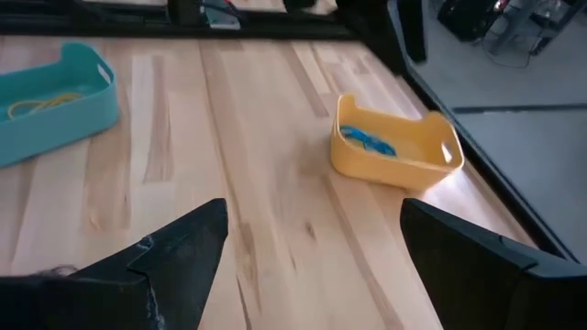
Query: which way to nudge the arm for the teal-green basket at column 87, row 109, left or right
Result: Left.
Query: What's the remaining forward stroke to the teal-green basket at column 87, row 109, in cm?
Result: 20.7 centimeters.
